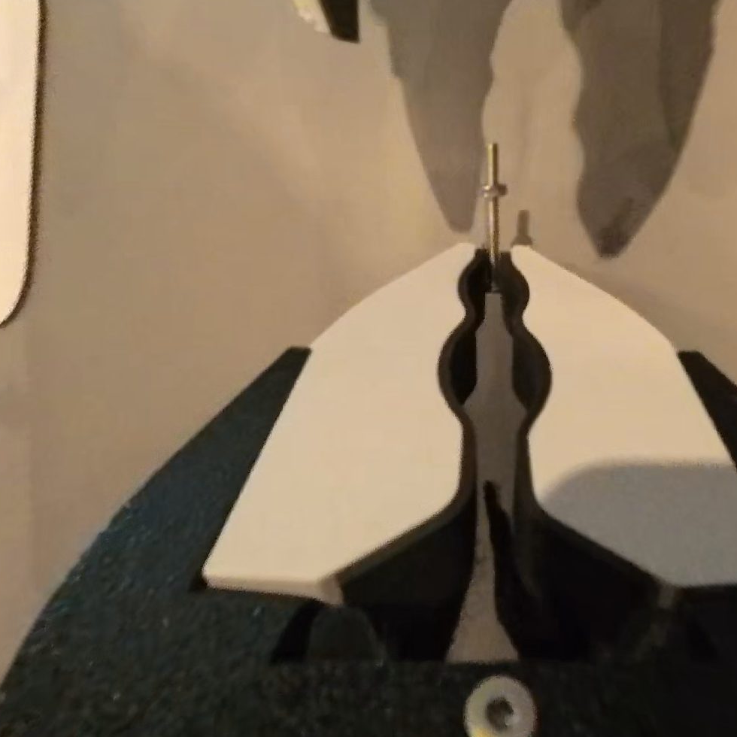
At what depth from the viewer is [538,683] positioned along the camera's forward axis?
54 millimetres

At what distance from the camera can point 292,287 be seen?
19.5 cm

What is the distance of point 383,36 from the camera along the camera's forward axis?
0.168 metres

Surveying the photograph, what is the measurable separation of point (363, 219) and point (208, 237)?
0.228 ft

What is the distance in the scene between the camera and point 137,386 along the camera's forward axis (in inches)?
9.80

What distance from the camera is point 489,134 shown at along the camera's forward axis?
0.480 feet

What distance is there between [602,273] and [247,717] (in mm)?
108

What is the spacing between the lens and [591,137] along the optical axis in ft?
0.421

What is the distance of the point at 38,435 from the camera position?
0.968ft

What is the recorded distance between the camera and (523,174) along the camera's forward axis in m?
0.140

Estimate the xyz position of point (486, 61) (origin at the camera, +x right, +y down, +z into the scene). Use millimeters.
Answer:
(31, -80, 146)

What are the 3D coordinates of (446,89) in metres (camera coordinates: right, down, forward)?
(0.022, -0.076, 0.155)

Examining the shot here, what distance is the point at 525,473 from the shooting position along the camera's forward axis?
7.5 centimetres

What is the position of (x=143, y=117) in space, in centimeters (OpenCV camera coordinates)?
(-8.3, -9.9, 24.8)
